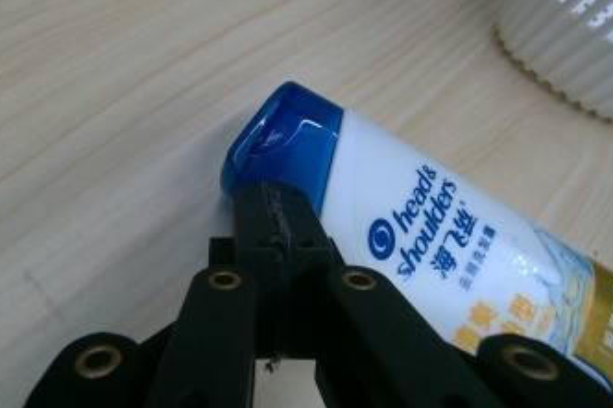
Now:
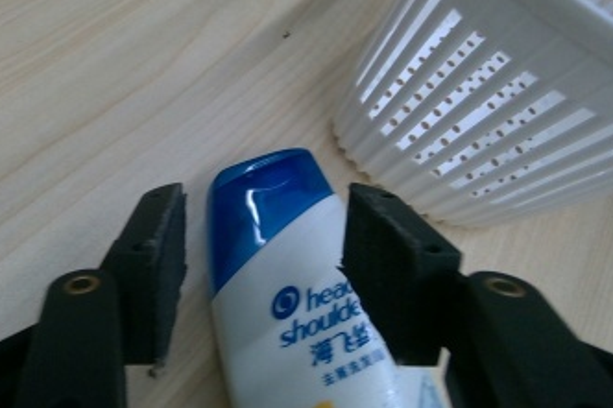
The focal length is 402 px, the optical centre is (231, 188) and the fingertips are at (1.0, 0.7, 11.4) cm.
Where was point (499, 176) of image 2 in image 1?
out of view
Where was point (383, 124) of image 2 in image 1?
[576, 3]
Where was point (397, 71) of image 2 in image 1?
out of view
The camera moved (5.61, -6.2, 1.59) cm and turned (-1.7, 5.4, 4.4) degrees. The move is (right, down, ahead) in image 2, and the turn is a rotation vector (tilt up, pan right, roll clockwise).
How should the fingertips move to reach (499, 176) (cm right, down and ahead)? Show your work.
Same point in image 1: out of view, so can't triangulate
Depth by eye ≈ 13.1 cm
Right of the camera = (x - centre x) × depth / focal length = (499 - 231) × 13.1 / 402 = 8.7 cm
Down from the camera = (y - centre y) × depth / focal length = (176 - 188) × 13.1 / 402 = -0.4 cm
From the fingertips = (right, down, depth) - fingertips = (8.7, -0.4, 13.1) - (1.0, 0.7, 11.4) = (7.7, -1.1, 1.7) cm
Between the fingers? no
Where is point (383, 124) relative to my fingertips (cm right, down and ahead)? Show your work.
Same point in image 1: (576, 3)
Lens distortion: small
Without the rotation = (576, 3) rotated by (1.7, -5.4, -4.4) degrees = (505, -21)
Parallax in y = -21 - 124 = -145 px
Pixels from centre = -21 - 188 = -209 px
Depth = (focal length × move down - pixels from centre × move ahead) / parallax = (402 × (-6.2) - (-209) × 1.59) / (-145) = (-2492.4 - (-332.31)) / (-145) = -2160.09 / (-145) = 14.9 cm
Right of the camera = (x - centre x) × depth / focal length = (383 - 231) × 14.9 / 402 = 5.6 cm
Down from the camera = (y - centre y) × depth / focal length = (124 - 188) × 14.9 / 402 = -2.4 cm
From the fingertips = (right, down, depth) - fingertips = (5.6, -2.4, 14.9) - (1.0, 0.7, 11.4) = (4.6, -3.1, 3.5) cm
Between the fingers? no
